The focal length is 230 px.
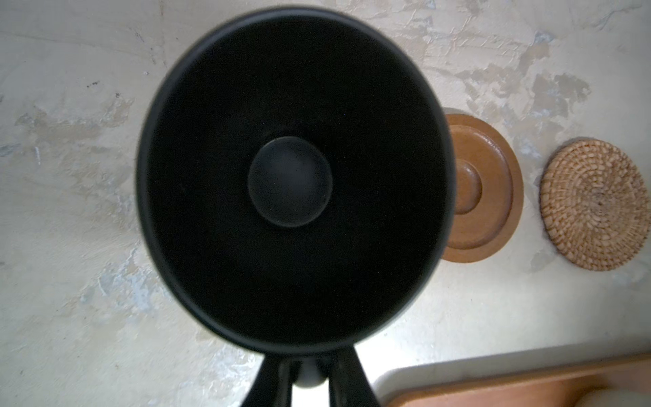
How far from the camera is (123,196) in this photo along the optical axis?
16.0 centimetres

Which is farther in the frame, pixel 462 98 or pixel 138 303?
pixel 462 98

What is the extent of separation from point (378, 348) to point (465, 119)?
17.9cm

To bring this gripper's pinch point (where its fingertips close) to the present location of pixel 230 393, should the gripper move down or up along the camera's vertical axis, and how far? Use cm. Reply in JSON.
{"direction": "down", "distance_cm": 7.7}

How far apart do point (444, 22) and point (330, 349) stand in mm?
252

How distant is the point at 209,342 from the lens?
0.520 ft

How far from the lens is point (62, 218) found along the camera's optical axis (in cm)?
15.5

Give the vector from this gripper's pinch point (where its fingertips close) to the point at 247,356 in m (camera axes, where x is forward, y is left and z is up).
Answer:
(0.067, 0.045, -0.055)

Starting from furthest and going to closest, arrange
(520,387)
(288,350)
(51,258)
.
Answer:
1. (520,387)
2. (51,258)
3. (288,350)

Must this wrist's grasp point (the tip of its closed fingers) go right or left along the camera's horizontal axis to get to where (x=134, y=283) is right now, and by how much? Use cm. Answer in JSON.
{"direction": "left", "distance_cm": 12.1}

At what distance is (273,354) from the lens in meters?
0.07

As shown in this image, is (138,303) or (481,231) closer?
(138,303)

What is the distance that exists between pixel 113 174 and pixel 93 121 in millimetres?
39

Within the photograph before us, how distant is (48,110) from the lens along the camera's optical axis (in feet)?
0.52

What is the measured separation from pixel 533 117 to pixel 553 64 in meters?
0.05

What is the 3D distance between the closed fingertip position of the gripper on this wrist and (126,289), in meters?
0.14

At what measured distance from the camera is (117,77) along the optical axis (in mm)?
166

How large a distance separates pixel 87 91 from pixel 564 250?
38.9 cm

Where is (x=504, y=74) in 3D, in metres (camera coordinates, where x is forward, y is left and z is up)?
(0.202, -0.171, 0.102)

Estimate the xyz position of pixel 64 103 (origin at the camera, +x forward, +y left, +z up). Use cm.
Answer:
(16.1, 17.5, 6.1)

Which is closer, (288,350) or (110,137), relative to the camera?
(288,350)

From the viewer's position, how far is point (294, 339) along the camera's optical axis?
73mm

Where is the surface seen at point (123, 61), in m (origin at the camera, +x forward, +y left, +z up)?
(0.167, 0.139, 0.093)

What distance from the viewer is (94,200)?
158mm

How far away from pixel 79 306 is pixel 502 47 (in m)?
0.38

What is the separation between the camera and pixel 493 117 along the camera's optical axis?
19.7cm

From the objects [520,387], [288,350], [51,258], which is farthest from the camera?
[520,387]
